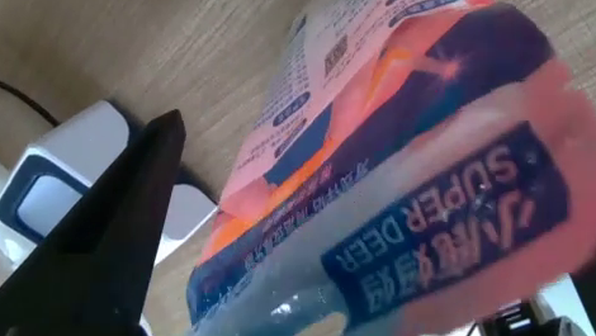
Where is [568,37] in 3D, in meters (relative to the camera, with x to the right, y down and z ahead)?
(0.118, -0.057, 0.172)

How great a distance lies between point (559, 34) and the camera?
17.3 cm

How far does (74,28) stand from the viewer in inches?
10.44

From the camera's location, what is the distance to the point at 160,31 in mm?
244

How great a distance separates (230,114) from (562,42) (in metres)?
0.178

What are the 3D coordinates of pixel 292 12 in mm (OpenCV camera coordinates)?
(-3, -81, 210)

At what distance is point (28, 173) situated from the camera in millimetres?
251

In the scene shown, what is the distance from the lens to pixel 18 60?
0.969 ft

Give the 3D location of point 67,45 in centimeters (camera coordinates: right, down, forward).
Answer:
(-15.2, -8.2, 27.3)

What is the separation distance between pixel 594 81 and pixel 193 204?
0.235 metres

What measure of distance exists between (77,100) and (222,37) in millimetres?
131

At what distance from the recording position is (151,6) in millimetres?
238

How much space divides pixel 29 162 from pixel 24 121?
9.9 cm

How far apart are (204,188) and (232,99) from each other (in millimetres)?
72

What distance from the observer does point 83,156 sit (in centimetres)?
24.3

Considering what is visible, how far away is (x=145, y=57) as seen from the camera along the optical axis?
256 mm

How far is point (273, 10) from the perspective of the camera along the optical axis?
0.214 meters
